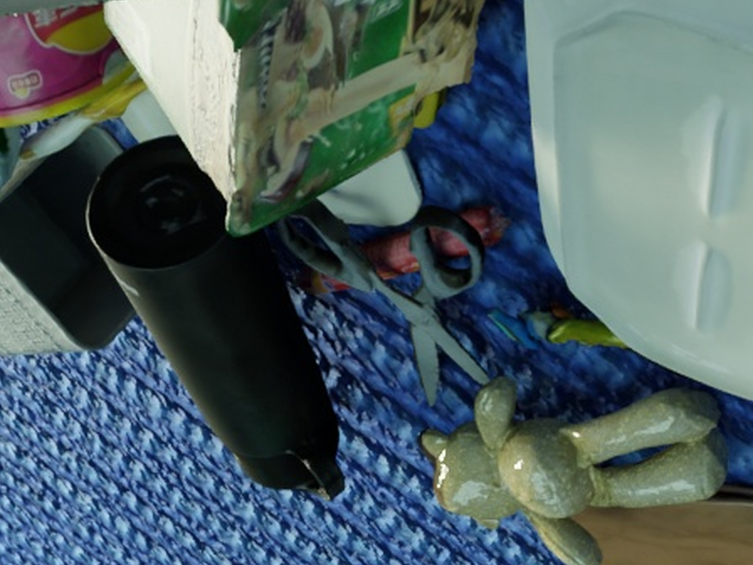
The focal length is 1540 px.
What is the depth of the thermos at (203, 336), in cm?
73.5
